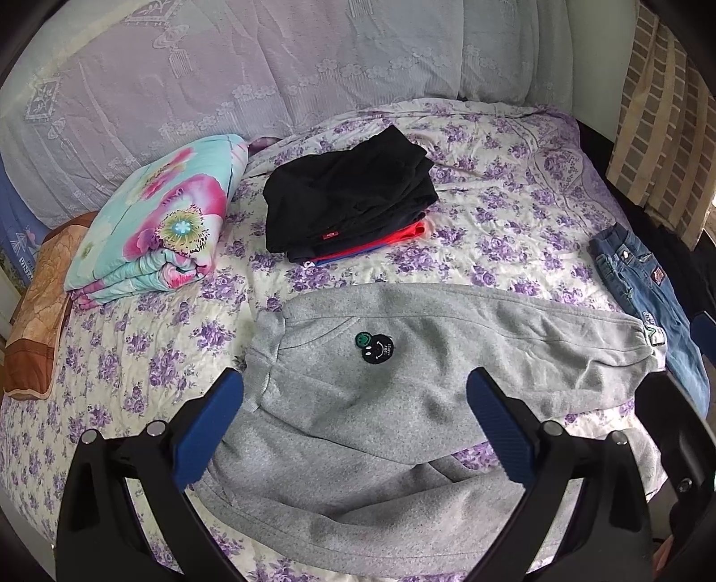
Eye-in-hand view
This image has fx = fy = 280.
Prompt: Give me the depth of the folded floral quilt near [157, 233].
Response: 35.3 cm

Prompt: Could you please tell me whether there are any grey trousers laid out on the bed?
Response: Yes, a pair of grey trousers is laid out on the bed.

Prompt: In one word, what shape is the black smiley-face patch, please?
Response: Round

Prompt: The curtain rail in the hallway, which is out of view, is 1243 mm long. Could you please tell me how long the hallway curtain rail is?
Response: The hallway curtain rail is 1243 mm long.

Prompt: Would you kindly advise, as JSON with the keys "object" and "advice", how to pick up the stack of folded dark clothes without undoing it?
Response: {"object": "stack of folded dark clothes", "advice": "Support it from underneath and lift it slowly, keeping it level so the folds stay in place."}

